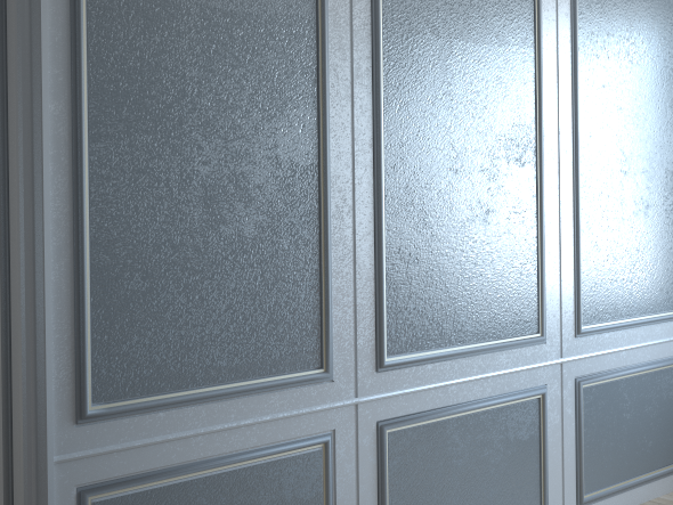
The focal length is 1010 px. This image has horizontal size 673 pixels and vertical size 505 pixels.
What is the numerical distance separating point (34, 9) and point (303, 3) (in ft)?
2.71

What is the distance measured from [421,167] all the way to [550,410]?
1.13 meters

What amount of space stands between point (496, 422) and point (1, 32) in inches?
82.9

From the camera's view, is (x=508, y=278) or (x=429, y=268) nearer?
(x=429, y=268)

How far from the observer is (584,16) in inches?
152

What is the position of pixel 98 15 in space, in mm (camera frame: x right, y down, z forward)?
(-604, -605, 2595)

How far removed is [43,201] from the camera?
2516 millimetres

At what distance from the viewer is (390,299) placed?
10.7 ft

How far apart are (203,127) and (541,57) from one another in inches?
58.3

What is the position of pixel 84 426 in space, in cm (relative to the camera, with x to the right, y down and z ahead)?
(-63, 44, 262)

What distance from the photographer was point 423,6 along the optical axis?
3.32 meters

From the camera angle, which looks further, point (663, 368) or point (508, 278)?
point (663, 368)

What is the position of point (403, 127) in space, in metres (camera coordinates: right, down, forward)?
(0.22, -0.41, 3.28)

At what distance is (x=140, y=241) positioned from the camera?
106 inches

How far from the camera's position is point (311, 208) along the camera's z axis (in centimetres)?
305

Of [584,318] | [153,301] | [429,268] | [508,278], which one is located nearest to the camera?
[153,301]

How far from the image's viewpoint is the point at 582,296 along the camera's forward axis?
3911mm

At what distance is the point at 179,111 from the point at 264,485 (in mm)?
1097

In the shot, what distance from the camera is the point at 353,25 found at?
3.13 m

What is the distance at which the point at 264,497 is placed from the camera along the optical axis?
2979mm

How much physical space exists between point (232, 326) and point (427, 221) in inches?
32.3

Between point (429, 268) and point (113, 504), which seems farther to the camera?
point (429, 268)

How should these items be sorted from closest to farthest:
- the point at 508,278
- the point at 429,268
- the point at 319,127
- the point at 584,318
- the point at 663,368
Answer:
1. the point at 319,127
2. the point at 429,268
3. the point at 508,278
4. the point at 584,318
5. the point at 663,368
